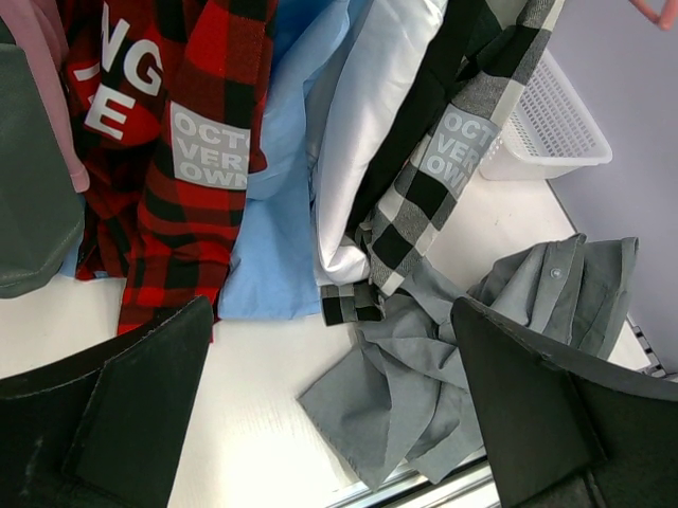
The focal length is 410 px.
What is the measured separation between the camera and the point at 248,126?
0.798 feet

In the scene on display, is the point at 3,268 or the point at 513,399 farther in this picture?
the point at 3,268

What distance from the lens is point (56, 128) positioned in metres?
0.270

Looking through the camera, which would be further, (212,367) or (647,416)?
(212,367)

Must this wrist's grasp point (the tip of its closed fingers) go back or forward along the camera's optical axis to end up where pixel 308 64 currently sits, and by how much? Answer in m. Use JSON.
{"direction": "forward", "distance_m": 0.115}

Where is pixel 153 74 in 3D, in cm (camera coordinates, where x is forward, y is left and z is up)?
(28.0, 12.8, 12.6)

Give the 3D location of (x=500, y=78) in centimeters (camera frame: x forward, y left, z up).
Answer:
(30.1, -11.8, 13.2)

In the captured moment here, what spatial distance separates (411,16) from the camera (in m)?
0.262

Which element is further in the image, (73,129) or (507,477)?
(73,129)

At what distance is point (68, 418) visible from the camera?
0.229ft

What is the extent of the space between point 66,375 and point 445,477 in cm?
51.5

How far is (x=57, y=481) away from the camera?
6.9 centimetres

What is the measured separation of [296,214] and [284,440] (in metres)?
0.262

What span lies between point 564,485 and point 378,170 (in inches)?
13.48

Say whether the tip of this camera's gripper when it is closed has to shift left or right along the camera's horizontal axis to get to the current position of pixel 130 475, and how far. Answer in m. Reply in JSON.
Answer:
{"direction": "left", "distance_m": 0.045}

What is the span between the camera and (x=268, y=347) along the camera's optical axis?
0.497 metres

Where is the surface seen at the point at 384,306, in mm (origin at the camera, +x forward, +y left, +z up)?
(513, -54, -60)

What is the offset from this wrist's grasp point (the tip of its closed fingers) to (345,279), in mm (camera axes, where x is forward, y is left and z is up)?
(319, -8, -6)

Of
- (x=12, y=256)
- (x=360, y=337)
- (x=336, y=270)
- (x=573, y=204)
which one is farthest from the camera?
(x=573, y=204)

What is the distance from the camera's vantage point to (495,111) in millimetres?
318

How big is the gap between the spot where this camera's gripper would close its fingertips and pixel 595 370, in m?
0.086

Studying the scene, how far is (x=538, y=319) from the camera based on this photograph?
0.460 meters

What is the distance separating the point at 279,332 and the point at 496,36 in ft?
1.247

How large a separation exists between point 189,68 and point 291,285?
0.993ft

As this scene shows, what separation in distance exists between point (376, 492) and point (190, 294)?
306mm

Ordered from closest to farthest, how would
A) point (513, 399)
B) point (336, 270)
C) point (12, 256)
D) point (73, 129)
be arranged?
point (513, 399) < point (12, 256) < point (73, 129) < point (336, 270)

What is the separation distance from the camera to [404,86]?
0.296 metres
